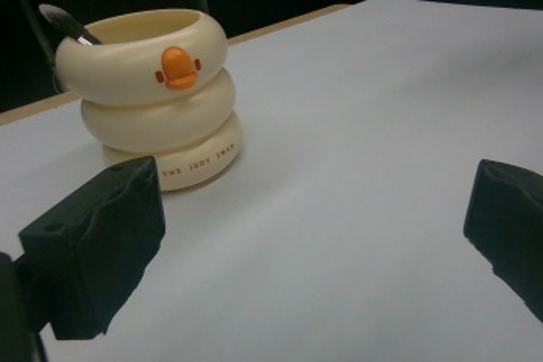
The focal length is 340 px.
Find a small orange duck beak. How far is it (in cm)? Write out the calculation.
Pixel: (178, 66)
Opposite edges: (172, 87), (185, 50)
Apparent size = √((185 − 172)² + (87 − 50)²) = 39 px
Physical size ≈ 2.1 cm
Distance from the camera = focal length × physical size / apparent size = 340 × 2.1 / 39 = 18.3 cm
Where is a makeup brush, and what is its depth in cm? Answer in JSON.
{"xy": [56, 16], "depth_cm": 19.3}
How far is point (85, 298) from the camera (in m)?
0.066
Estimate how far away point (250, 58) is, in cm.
44.6
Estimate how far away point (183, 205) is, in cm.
22.7
